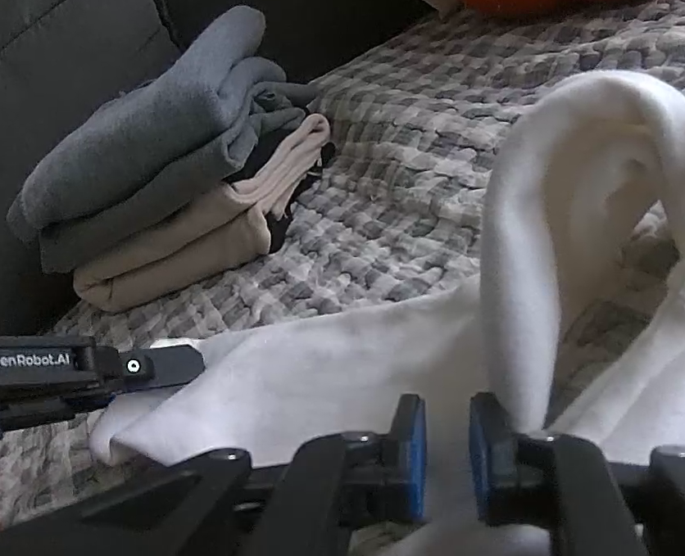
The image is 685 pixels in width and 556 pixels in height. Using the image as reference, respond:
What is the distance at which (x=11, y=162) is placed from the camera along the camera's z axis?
0.545 metres

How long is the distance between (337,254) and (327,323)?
0.377 feet

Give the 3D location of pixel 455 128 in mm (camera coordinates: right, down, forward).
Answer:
(64, -87, 343)

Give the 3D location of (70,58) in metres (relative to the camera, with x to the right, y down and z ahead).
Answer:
(-0.289, -0.220, 0.560)

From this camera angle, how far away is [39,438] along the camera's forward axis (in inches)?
15.05

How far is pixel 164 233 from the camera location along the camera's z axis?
0.399m

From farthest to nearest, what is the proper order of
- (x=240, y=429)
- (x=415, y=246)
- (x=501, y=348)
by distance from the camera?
(x=415, y=246) > (x=240, y=429) > (x=501, y=348)

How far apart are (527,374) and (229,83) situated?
0.982ft

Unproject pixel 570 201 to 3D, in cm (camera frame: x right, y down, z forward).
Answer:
(5.1, -1.7, 13.0)

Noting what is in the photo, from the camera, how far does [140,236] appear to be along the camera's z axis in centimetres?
40.6

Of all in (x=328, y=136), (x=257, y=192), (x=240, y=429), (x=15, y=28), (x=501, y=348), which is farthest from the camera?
(x=15, y=28)

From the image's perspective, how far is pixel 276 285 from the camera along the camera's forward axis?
350mm

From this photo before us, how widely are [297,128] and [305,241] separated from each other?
109 millimetres

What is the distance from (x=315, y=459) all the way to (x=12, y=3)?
674mm

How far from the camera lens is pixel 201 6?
615 millimetres

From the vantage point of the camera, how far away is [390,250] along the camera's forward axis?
0.308 metres

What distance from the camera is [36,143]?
55.0 centimetres

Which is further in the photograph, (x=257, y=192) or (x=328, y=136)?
(x=328, y=136)

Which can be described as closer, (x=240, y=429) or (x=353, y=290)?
(x=240, y=429)

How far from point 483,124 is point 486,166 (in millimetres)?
41

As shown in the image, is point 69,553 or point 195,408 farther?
point 195,408

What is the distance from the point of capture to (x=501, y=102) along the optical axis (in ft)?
1.192

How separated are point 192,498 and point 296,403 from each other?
12.2cm
